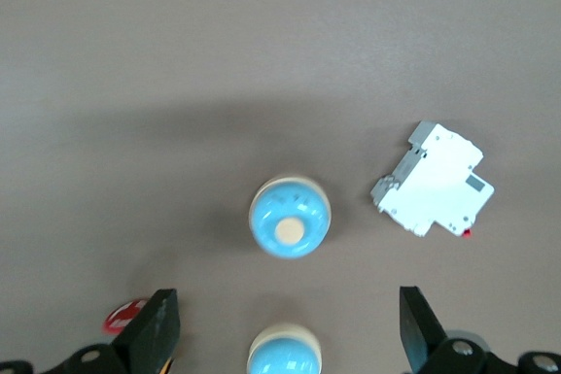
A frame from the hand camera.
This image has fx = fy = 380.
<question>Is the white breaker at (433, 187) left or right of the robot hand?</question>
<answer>right</answer>
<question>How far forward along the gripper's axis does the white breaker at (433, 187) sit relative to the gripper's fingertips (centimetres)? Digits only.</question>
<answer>11.3</answer>
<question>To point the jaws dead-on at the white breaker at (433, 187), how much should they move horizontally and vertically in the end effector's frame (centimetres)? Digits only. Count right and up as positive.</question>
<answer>(9.9, 2.5)</answer>
